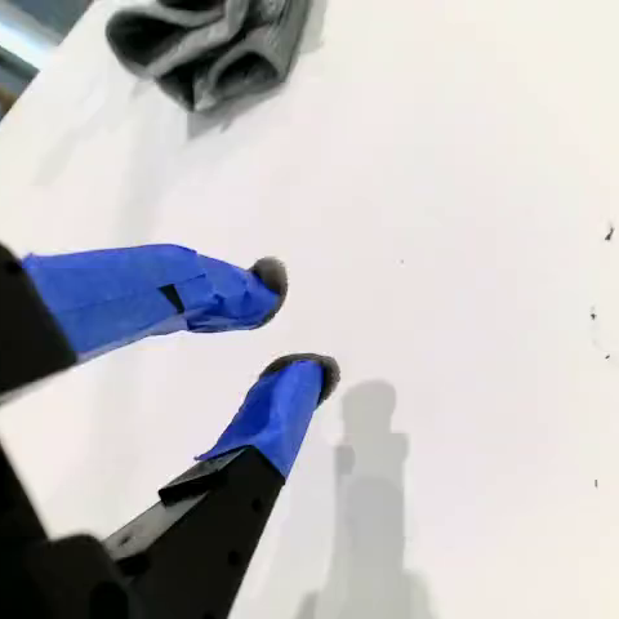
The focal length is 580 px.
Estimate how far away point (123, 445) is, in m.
0.25
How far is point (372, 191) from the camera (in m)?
0.21
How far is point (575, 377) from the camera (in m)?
0.14
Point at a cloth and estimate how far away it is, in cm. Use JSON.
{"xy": [213, 52], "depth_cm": 28.7}
